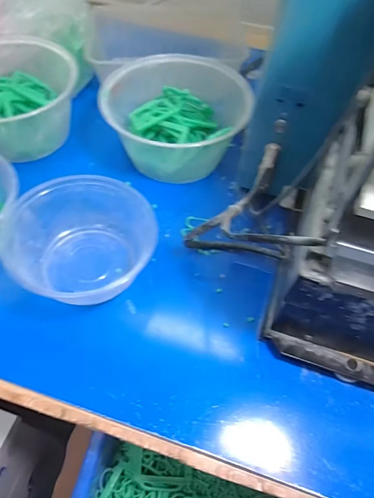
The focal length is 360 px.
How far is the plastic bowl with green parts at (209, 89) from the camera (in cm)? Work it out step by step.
Edges: (97, 103), (254, 103)
True size ≈ 18.7 cm
Size in the image = 254 - 97 = 157 px
Distance = focal length × true size / size in the image = 360 × 18.7 / 157 = 42.9 cm
